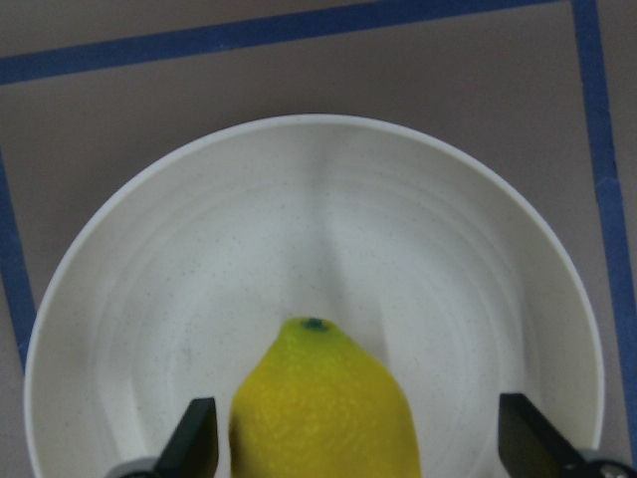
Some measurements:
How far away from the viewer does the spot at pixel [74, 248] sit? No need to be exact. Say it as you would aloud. Fifteen centimetres.
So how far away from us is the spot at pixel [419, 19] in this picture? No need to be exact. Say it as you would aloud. Seventeen centimetres.
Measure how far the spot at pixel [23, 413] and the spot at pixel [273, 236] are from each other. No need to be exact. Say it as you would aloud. Twelve centimetres.
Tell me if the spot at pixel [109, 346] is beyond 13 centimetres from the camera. Yes.
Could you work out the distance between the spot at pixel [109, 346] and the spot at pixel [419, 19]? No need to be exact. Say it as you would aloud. Seventeen centimetres.
